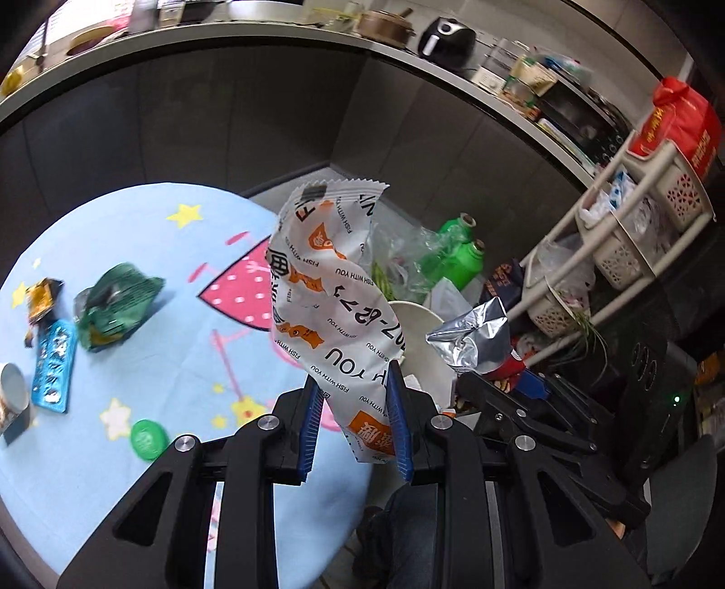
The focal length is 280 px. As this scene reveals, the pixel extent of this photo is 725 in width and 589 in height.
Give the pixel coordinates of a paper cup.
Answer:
(12,399)

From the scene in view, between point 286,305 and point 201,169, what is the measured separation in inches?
39.78

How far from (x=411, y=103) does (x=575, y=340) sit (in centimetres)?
115.3

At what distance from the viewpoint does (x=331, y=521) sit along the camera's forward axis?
0.19 metres

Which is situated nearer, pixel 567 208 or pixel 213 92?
pixel 213 92

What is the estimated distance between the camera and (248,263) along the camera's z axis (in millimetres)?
299

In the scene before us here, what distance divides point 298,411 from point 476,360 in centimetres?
12.8

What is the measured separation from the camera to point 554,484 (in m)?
0.04

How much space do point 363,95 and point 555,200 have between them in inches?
39.86

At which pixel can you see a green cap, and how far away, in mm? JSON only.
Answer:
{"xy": [148, 438], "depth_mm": 167}

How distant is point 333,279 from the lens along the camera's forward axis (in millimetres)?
99

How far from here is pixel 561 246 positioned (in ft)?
2.61

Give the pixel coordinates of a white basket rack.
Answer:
(635,236)

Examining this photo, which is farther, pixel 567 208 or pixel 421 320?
pixel 567 208

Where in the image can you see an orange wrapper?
(41, 297)

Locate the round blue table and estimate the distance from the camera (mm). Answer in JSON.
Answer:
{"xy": [190, 345], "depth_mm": 233}

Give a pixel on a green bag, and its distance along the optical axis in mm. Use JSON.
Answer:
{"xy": [118, 304], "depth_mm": 198}

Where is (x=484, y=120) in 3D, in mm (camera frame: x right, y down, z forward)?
(528, -755, 866)

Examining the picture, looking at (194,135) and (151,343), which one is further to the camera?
(194,135)

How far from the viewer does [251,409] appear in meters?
0.22

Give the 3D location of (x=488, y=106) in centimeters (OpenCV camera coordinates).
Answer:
(53.7, -80.2, 82.0)

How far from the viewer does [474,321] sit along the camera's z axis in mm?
171

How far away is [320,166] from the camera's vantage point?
1438mm
